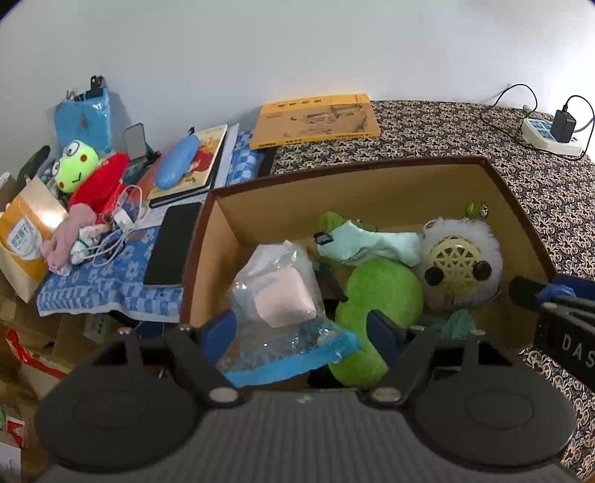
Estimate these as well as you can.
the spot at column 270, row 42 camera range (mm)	483
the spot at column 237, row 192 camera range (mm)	297
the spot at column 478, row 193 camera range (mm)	288
